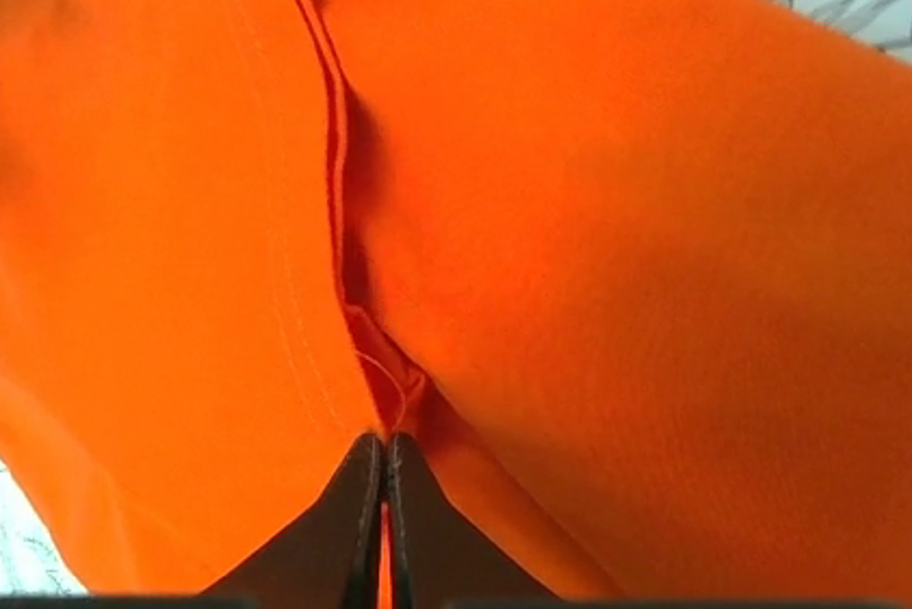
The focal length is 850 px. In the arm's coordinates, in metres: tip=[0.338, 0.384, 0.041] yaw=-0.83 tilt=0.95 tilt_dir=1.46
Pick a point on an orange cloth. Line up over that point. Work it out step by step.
Orange cloth: pixel (317, 139)
Spot straight below the gripper: (433, 435)
Error right in the image ~ -0.024 m
Error up in the image ~ 0.054 m
Image right, in the arm's axes = (cos(yaw), sin(yaw)) = (cos(-0.83), sin(-0.83)) = (0.675, -0.738)
Image up, in the arm's axes = (-sin(yaw), cos(yaw)) = (0.738, 0.675)
Move = error right * image right + error up * image up = -0.024 * (0.675, -0.738) + 0.054 * (0.738, 0.675) = (0.024, 0.054) m
Target = tip + move = (0.338, 0.384) + (0.024, 0.054) = (0.362, 0.438) m
Distance to move = sqrt(0.024**2 + 0.054**2) = 0.059 m
Lined up to begin with (within 0.02 m)? 0.059 >= 0.02, so no
